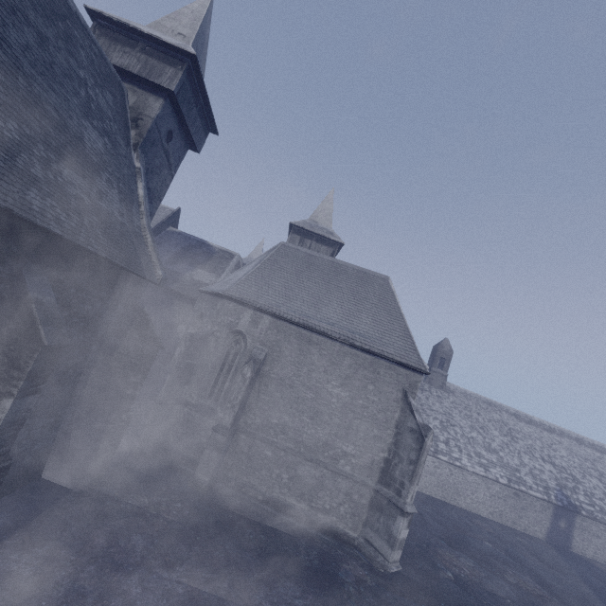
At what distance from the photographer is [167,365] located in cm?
1602

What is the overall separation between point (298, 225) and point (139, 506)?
61.7ft

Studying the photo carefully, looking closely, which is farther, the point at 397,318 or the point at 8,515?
the point at 397,318

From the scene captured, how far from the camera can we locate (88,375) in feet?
32.0

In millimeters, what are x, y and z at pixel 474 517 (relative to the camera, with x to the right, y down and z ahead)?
(12558, 15671, 22141)

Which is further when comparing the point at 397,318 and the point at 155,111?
the point at 397,318

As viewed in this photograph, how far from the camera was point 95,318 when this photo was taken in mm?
9000

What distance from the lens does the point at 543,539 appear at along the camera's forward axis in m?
23.2

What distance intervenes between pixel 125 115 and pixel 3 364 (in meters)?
9.67

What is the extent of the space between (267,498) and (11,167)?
13.4 meters

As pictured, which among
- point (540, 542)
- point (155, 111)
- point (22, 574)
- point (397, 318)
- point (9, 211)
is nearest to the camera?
point (9, 211)

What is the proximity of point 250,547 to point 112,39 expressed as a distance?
743 inches

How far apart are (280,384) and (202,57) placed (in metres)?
15.5

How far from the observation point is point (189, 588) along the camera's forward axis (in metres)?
7.62

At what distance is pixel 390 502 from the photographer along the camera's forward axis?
463 inches

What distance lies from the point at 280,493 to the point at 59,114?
47.7 feet

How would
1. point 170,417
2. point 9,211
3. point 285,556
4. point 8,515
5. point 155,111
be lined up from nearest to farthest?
point 9,211 < point 8,515 < point 285,556 < point 155,111 < point 170,417

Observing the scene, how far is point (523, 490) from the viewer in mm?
23438

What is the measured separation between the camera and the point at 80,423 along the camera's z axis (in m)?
9.96

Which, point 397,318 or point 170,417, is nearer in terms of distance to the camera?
point 170,417

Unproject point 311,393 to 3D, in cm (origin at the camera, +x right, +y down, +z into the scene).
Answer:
(36, 404, 1355)

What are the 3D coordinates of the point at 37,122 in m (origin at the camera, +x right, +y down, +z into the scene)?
(-5.68, -3.86, 6.48)

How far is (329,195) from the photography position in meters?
25.6
